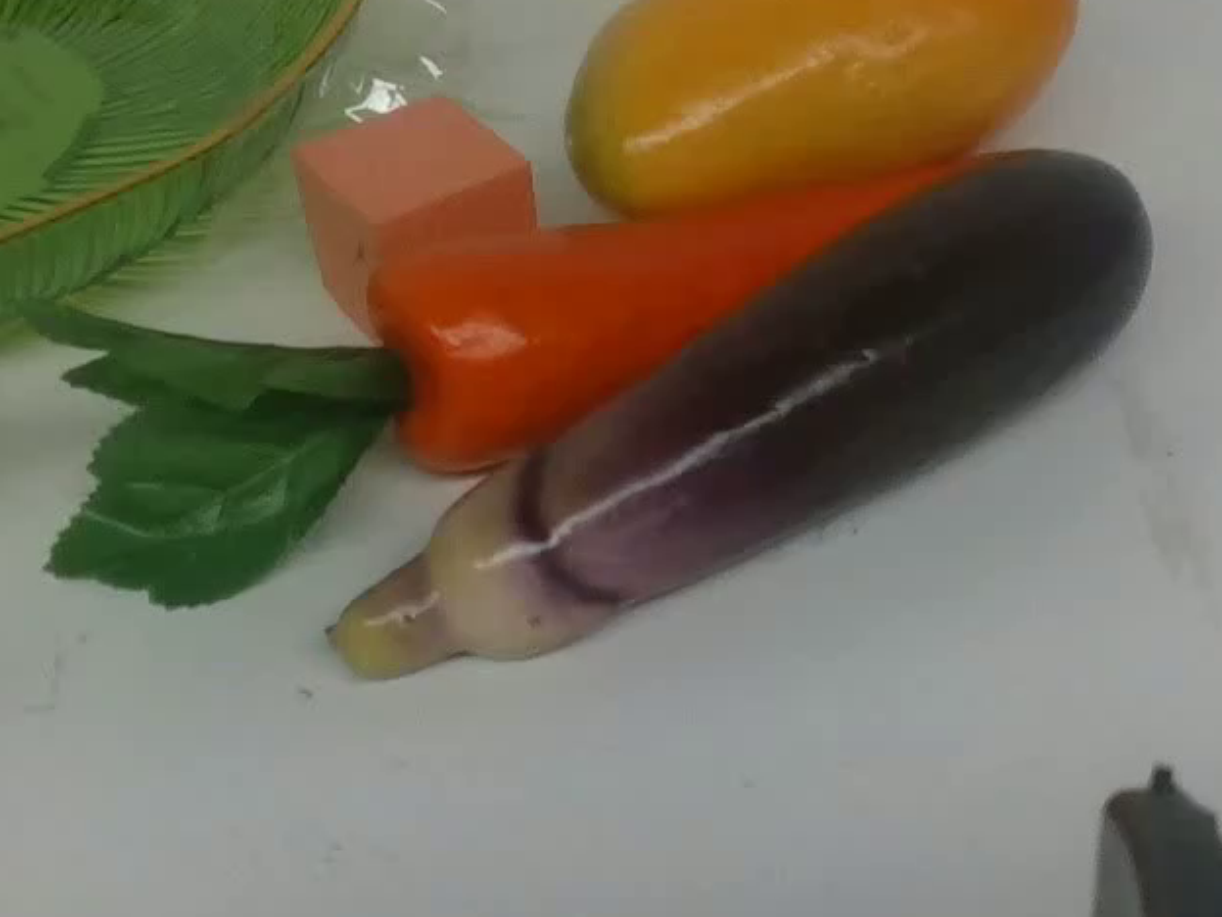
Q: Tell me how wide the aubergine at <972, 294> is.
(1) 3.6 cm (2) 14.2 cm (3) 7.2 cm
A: 1
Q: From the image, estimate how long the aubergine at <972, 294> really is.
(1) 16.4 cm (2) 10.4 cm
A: 1
